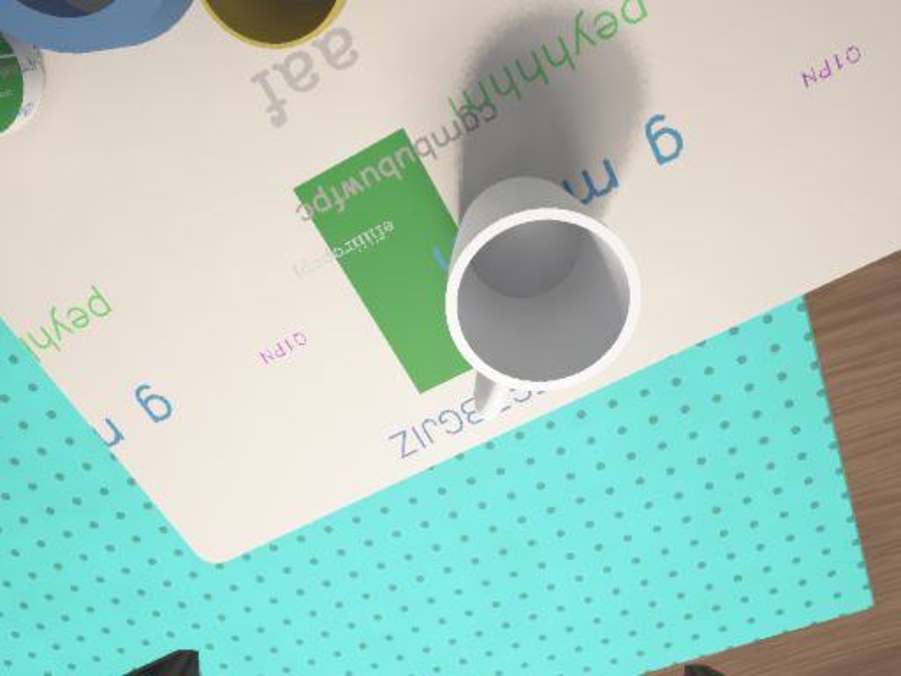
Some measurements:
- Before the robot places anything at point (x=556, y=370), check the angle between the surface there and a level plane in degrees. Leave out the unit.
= 87
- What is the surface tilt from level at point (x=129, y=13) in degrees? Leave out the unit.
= 0
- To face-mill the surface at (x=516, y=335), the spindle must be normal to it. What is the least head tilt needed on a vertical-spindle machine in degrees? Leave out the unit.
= 86
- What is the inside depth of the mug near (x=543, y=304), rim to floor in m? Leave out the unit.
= 0.10
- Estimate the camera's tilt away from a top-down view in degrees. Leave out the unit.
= 23
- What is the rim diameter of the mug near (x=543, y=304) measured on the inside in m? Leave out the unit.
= 0.08
